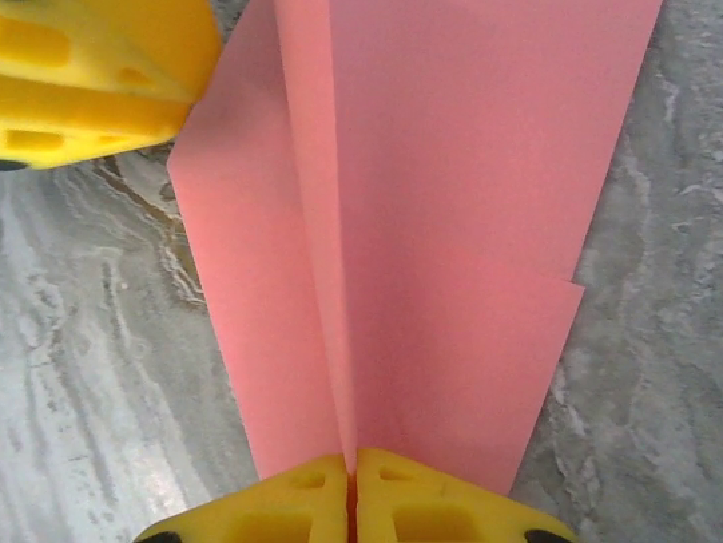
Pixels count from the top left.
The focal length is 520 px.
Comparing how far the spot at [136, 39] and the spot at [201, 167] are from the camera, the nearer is the spot at [136, 39].
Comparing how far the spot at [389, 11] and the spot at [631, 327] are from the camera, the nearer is the spot at [631, 327].
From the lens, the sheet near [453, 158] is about 0.110 m away.
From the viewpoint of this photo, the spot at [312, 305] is 0.109 m away.
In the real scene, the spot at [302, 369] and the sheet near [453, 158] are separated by 0.054 m, point to point.
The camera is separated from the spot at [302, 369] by 0.106 m.
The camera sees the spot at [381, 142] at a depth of 0.115 m.
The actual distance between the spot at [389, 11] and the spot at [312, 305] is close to 0.072 m.
